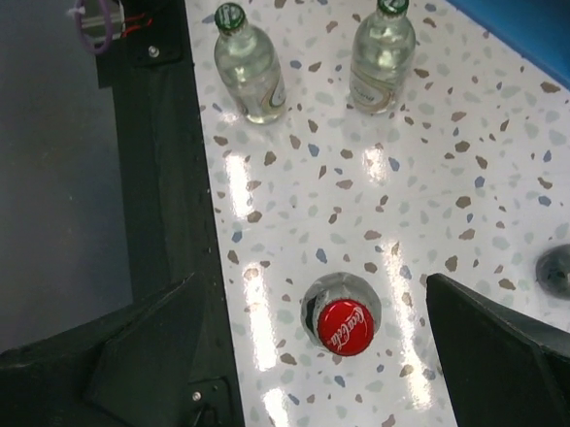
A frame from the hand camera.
how far away is the green cap located at [229, 16] from the camera in this shot
In inches, please. Digits only. 13.0
Is the red-capped bottle located at [342, 308] rightward of where the gripper currently is? yes
Checking alignment with the green cap located at [229, 16]: does the arm go left or right? left
